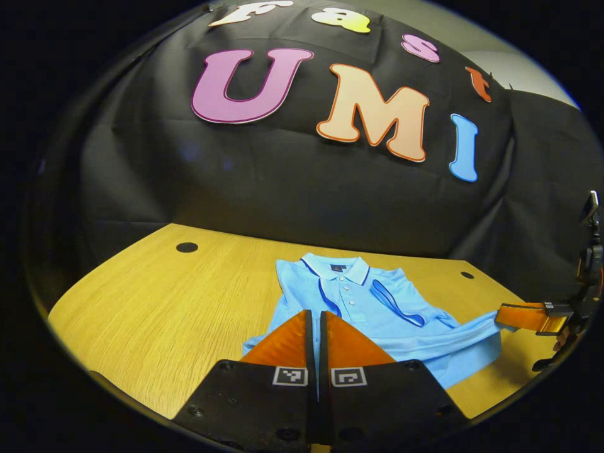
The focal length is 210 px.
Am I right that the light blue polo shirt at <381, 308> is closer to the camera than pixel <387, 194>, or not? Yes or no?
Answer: Yes.
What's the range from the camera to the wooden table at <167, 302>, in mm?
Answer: Around 248 mm.
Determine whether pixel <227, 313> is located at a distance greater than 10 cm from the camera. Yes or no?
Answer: Yes.
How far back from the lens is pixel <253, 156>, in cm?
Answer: Around 48.2 cm.
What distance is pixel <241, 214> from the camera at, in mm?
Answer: Around 547 mm.
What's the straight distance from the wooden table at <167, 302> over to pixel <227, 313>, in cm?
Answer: Around 10.5 cm.
